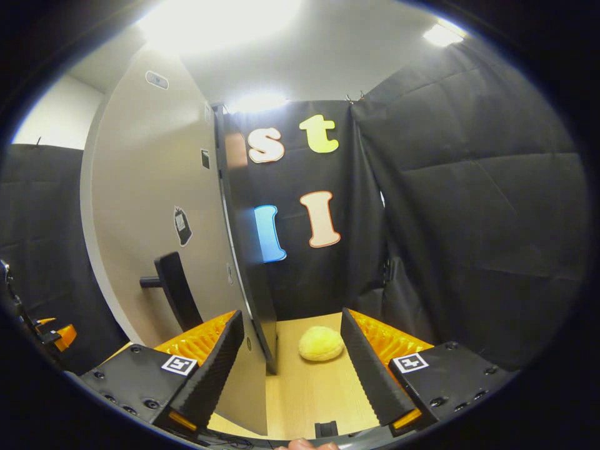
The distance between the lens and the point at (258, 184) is 90.7 cm.
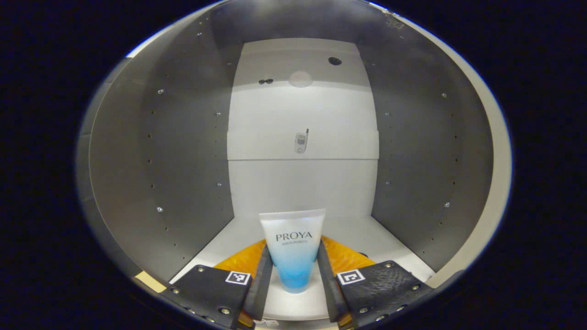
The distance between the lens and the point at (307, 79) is 31.3 cm.
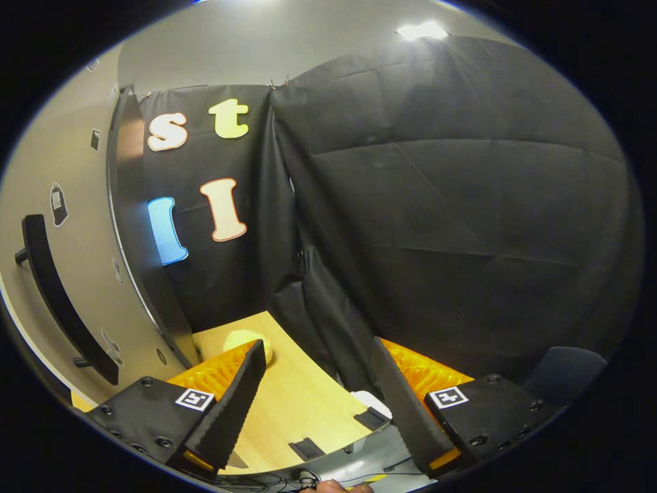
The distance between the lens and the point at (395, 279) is 67.0 cm.
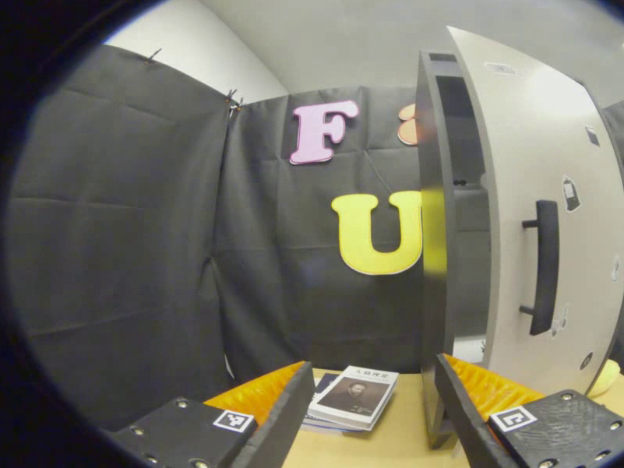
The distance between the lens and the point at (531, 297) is 25.7 cm.
